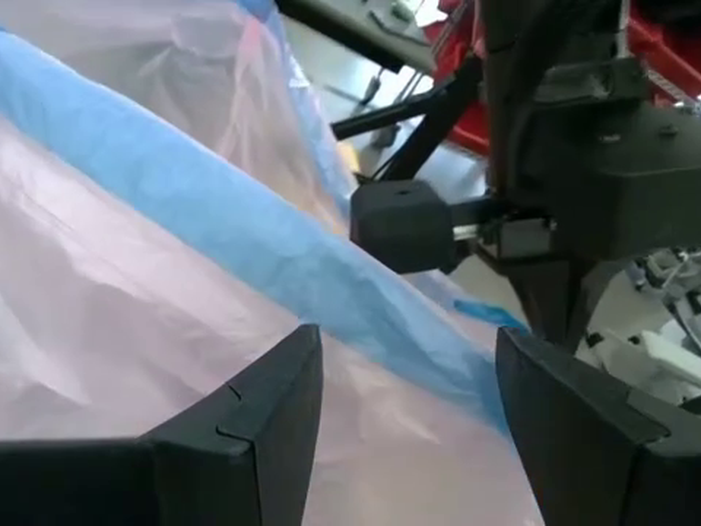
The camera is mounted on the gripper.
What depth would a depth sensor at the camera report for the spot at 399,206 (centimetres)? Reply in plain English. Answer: Estimated at 19.3 centimetres.
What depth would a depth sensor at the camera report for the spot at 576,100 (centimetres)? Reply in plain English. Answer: Estimated at 17.1 centimetres.
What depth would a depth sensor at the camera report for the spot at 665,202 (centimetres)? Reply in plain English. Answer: Estimated at 14.5 centimetres.
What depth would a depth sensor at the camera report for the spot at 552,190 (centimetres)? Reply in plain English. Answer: Estimated at 17.2 centimetres.
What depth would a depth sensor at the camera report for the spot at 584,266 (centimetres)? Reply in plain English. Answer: Estimated at 20.2 centimetres.
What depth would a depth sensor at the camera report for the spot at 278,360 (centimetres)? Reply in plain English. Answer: Estimated at 8.4 centimetres.
